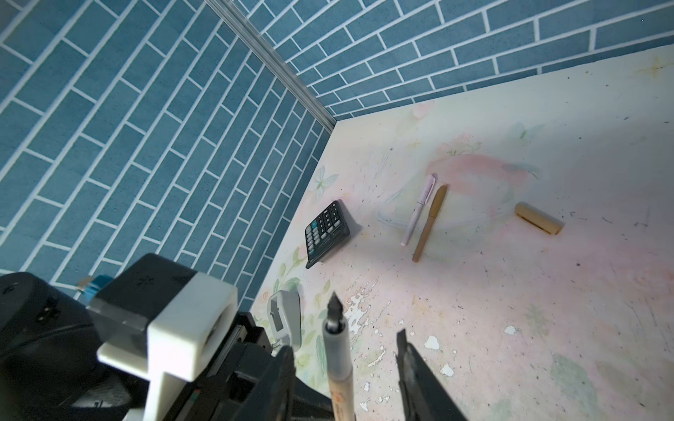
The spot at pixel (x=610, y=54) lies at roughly 35 centimetres from the camera.
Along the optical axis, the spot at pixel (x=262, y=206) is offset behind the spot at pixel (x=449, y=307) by 36 centimetres.
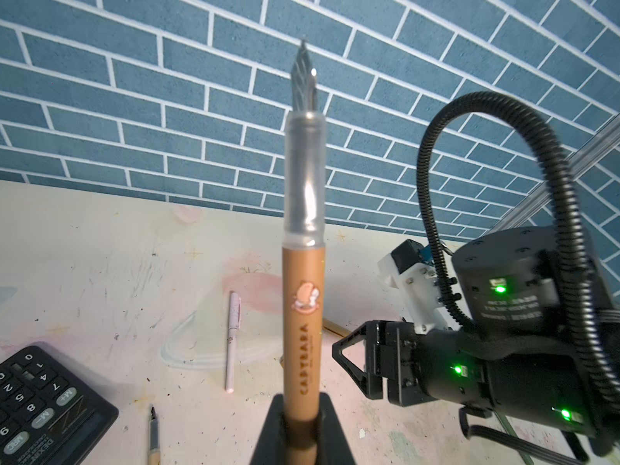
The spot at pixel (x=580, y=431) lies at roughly 13 centimetres from the camera.
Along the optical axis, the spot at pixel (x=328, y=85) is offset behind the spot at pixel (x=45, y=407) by 20 centimetres.
